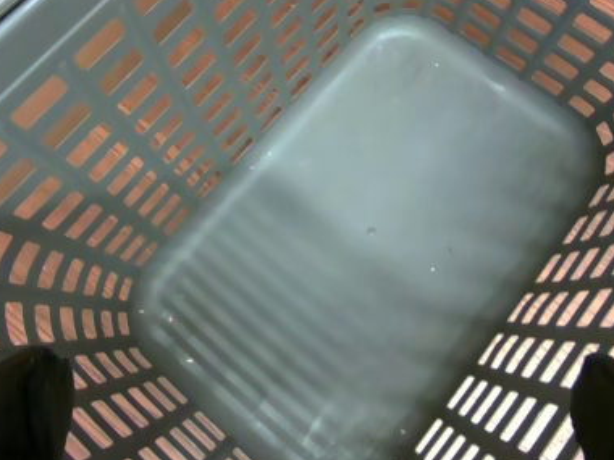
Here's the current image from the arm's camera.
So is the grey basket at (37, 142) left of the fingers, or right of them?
Left
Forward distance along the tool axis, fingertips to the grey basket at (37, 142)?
Approx. 12.5 cm
